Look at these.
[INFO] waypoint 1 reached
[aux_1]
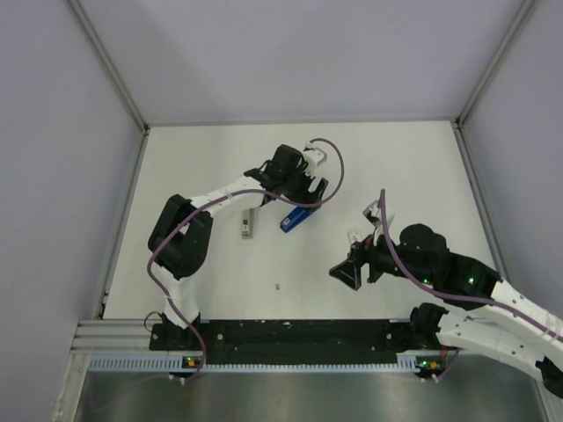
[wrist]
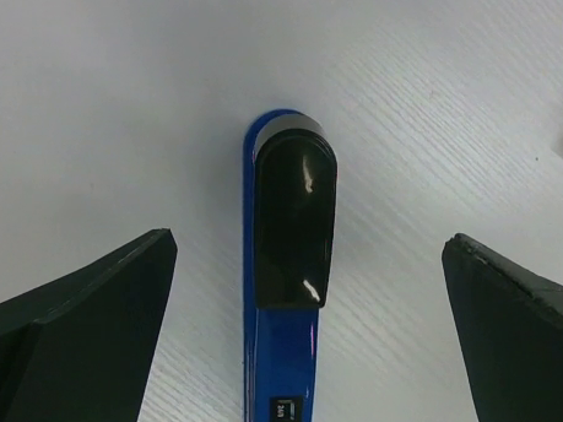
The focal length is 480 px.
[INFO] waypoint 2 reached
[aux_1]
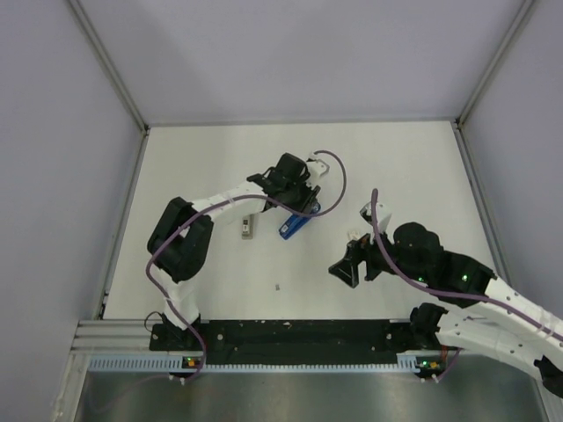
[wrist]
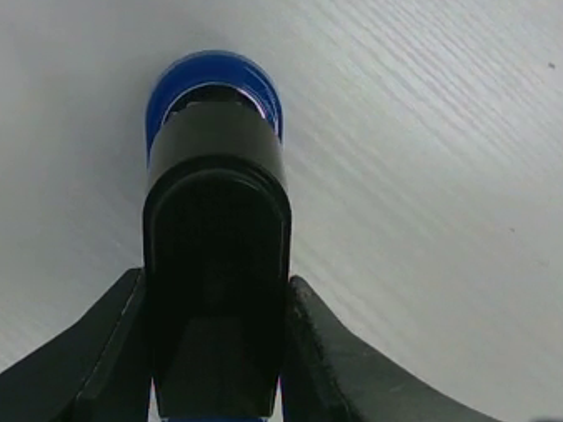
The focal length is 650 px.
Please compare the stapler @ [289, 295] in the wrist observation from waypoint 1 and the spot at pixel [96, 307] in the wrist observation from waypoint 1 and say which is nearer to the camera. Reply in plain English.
The nearer one is the spot at pixel [96, 307] in the wrist observation from waypoint 1.
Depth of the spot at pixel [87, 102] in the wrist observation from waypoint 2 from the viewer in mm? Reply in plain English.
Roughly 190 millimetres from the viewpoint.
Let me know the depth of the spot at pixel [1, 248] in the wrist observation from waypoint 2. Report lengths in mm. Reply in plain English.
193 millimetres from the camera.
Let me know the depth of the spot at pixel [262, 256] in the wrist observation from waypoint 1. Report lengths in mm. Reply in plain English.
I'd say 162 millimetres.
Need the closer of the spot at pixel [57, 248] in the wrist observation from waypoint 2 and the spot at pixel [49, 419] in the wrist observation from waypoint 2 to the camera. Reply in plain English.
The closer one is the spot at pixel [49, 419] in the wrist observation from waypoint 2.
